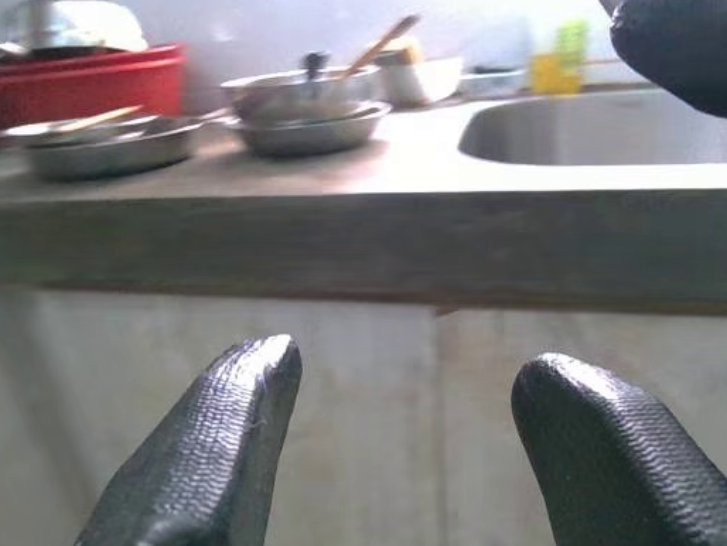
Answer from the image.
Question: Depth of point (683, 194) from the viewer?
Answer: About 33.2 cm from the camera.

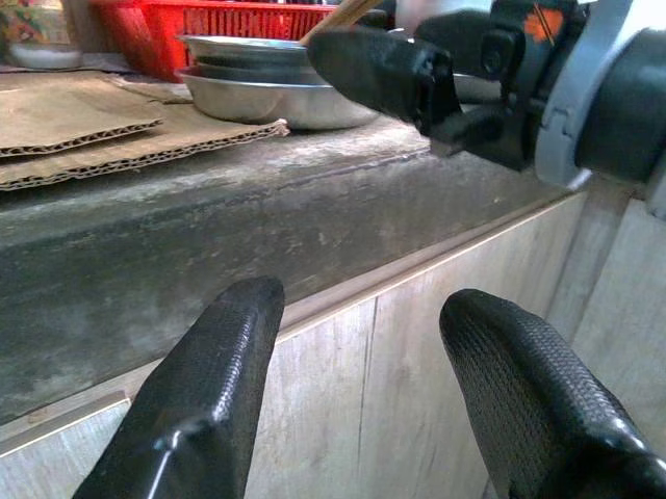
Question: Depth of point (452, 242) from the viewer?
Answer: About 31.4 cm from the camera.

